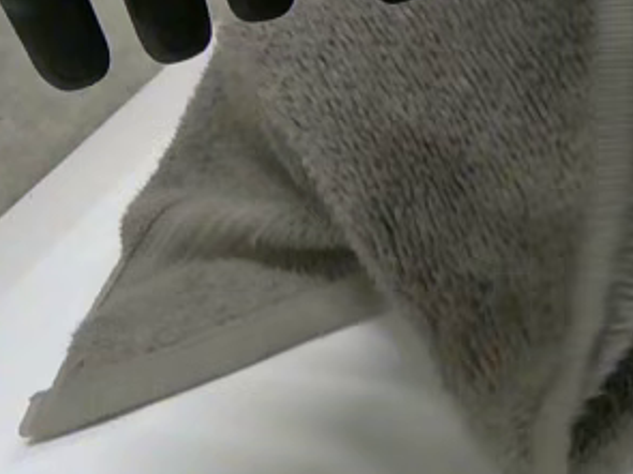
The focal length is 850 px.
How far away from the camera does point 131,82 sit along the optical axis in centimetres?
73.0

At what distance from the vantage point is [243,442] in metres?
0.342

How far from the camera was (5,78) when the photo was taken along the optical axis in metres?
0.664

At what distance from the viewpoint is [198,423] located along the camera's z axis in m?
0.362

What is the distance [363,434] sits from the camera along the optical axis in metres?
0.315

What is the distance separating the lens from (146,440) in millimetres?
370

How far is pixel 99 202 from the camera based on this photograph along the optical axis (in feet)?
1.914

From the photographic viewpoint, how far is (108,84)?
71.6 centimetres
